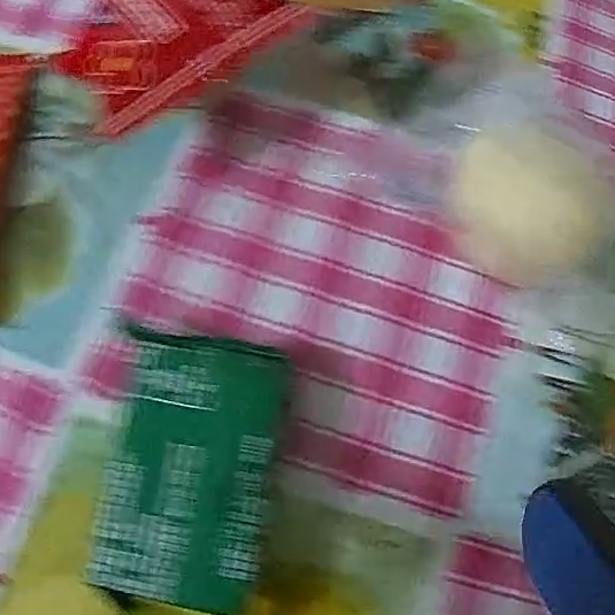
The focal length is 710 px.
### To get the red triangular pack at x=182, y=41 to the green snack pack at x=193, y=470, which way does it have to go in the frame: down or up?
down

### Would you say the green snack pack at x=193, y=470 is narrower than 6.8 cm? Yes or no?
yes

